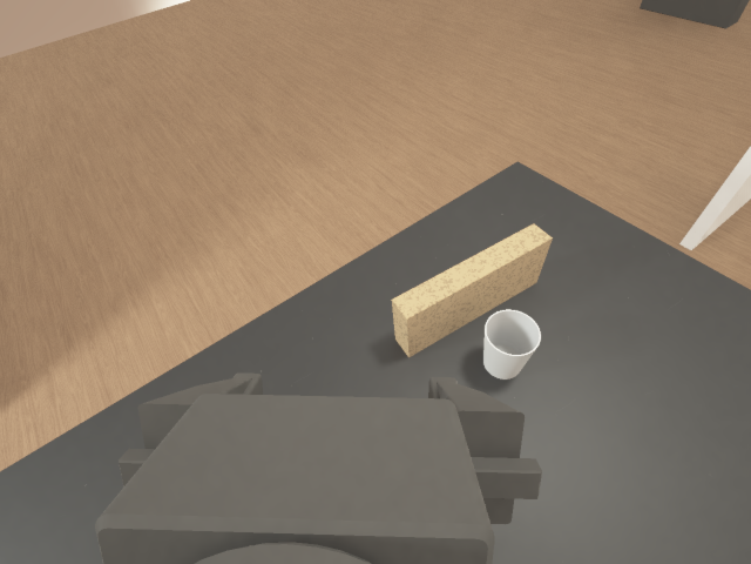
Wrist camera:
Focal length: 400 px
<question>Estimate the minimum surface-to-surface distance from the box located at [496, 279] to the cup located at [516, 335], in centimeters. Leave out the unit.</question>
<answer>3.3</answer>
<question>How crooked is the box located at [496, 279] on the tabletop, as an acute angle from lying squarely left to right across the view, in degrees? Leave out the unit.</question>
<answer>30</answer>
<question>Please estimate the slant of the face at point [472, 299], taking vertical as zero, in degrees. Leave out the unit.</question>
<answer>0</answer>
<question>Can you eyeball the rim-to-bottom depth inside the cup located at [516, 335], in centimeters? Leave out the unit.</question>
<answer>5.8</answer>
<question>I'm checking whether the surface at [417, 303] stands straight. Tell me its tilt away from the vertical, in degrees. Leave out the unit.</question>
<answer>89</answer>
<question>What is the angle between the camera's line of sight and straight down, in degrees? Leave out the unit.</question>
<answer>39</answer>
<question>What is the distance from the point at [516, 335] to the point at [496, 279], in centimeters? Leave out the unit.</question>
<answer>6.2</answer>
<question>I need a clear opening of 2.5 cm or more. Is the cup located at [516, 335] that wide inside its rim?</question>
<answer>yes</answer>
